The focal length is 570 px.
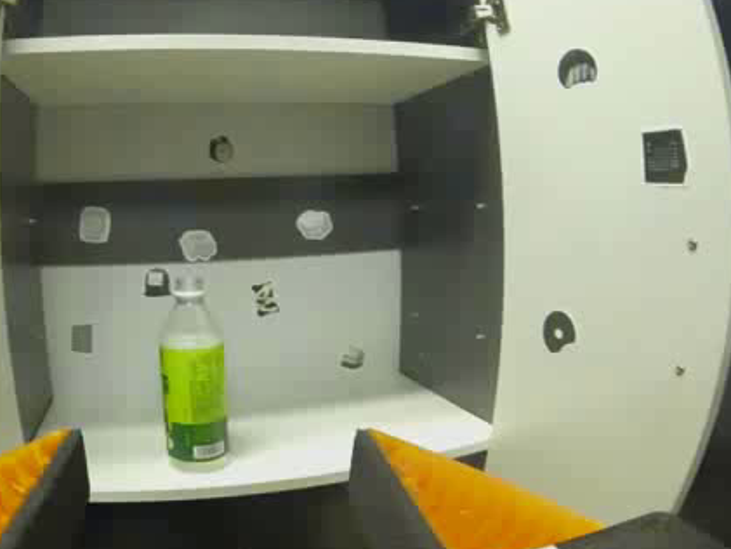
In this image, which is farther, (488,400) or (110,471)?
(488,400)

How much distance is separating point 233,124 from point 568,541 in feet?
2.221

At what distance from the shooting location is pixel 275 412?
2.161ft

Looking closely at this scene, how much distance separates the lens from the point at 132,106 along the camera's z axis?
2.037 feet

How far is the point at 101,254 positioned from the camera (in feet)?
2.054

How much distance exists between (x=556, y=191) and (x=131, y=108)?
1.679 ft

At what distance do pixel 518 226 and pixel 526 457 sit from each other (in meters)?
0.247

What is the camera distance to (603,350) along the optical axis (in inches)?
16.30

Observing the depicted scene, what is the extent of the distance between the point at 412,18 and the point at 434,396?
546 mm

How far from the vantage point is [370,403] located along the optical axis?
69.0 centimetres

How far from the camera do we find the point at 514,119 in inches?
19.50

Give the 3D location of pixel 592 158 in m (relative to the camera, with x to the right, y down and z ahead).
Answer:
(0.186, -0.094, 0.410)

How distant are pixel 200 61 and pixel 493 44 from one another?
0.292 meters

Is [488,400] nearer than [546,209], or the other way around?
[546,209]

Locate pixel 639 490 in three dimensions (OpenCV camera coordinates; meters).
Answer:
(0.220, 0.191, 0.361)

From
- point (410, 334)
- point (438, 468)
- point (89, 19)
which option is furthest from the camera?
point (410, 334)

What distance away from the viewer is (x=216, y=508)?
0.705 metres

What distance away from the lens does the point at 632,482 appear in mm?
369

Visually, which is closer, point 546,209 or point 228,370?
point 546,209

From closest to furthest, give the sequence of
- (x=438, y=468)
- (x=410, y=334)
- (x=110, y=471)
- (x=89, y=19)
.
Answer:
(x=438, y=468) → (x=110, y=471) → (x=89, y=19) → (x=410, y=334)

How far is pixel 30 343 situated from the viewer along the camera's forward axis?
0.515 meters

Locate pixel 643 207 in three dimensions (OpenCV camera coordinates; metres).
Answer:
(0.206, -0.045, 0.369)

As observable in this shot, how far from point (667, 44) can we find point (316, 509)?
728 mm
